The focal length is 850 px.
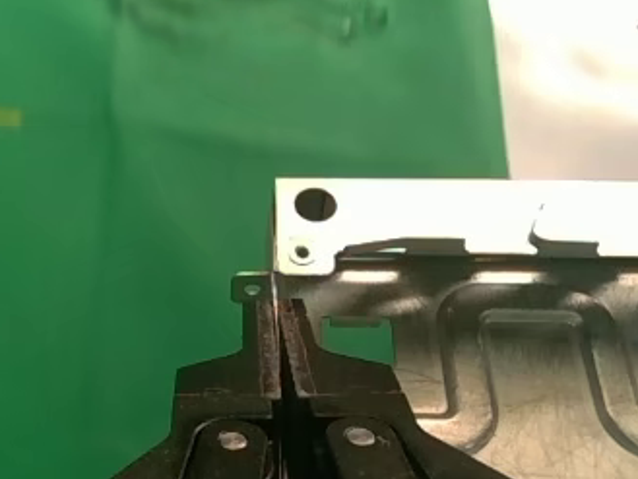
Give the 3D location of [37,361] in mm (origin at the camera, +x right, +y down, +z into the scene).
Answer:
(-136, 59, 393)

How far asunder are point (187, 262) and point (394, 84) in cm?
18.4

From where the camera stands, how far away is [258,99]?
19.83 inches

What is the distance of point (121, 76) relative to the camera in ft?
1.582

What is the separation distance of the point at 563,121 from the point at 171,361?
32.0 centimetres

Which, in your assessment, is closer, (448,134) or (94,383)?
(94,383)

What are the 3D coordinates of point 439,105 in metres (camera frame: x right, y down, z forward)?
(0.072, -0.081, 0.542)

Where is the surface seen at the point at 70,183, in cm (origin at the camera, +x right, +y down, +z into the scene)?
(-13.2, -3.0, 44.2)

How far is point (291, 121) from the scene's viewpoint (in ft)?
1.654

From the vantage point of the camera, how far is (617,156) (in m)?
0.589

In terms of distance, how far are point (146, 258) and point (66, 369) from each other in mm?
73

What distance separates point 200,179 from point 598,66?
1.027 ft

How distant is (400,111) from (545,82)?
124mm

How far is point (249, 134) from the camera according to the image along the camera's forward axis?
19.32 inches

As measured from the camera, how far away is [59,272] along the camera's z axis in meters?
0.417

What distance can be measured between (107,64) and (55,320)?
6.29 inches

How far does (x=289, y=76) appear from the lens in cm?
51.8

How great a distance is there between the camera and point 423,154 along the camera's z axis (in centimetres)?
52.2

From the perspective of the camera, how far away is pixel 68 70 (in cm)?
47.3
